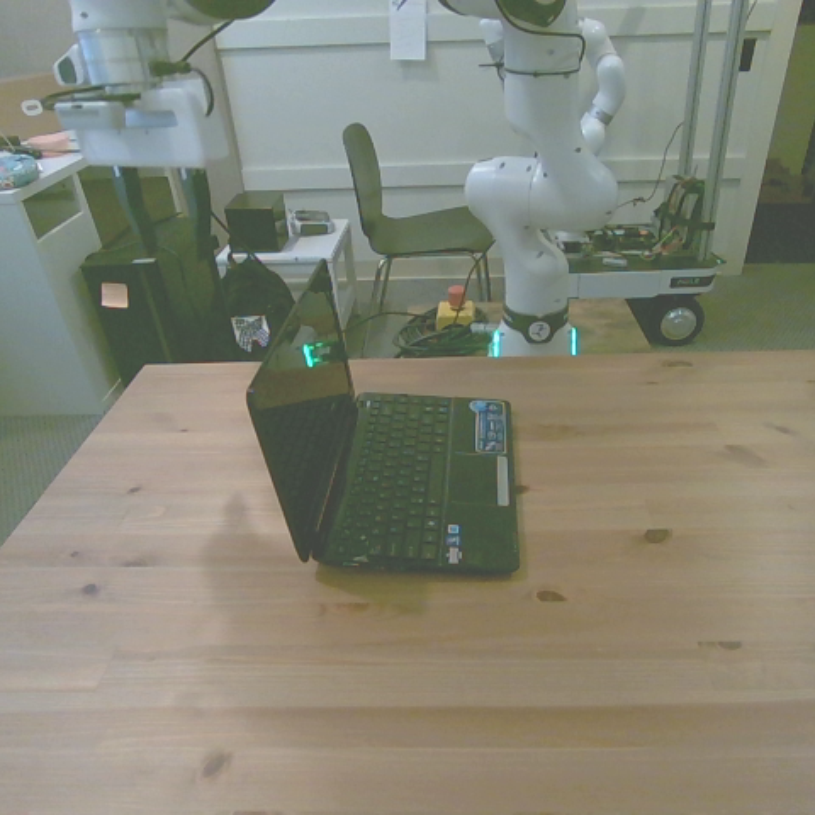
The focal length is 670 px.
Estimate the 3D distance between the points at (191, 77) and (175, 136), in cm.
5.8
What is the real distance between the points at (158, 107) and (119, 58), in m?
0.051
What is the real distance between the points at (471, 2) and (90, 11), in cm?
46.7
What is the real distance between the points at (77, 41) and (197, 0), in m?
0.135
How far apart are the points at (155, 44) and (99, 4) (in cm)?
5.4
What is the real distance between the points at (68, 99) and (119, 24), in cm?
12.7
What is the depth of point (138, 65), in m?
0.641
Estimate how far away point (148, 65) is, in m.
0.646
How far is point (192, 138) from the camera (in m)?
0.649
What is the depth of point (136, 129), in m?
0.683
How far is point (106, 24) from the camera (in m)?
0.619
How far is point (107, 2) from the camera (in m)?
0.614
